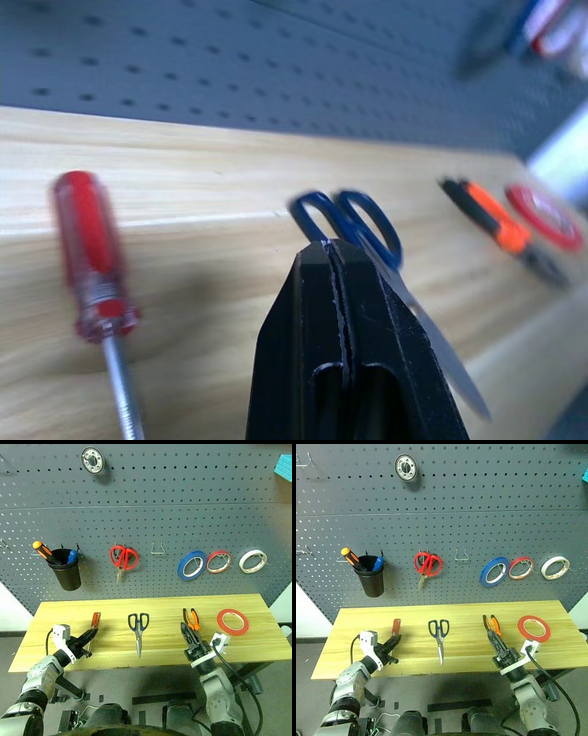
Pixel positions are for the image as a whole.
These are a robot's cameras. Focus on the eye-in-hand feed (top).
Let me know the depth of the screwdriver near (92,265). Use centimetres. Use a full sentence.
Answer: The camera sees the screwdriver near (92,265) at a depth of 18.3 centimetres.
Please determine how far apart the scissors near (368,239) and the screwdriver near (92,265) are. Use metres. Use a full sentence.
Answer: A straight line from the scissors near (368,239) to the screwdriver near (92,265) would be 0.200 metres long.
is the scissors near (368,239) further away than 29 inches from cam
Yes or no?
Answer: No
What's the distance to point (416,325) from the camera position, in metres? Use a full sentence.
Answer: Looking through the camera, point (416,325) is about 0.071 metres away.
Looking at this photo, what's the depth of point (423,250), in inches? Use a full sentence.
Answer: Point (423,250) has a depth from the camera of 13.5 inches.
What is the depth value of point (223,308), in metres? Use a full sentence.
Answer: The estimated depth of point (223,308) from the camera is 0.207 metres.
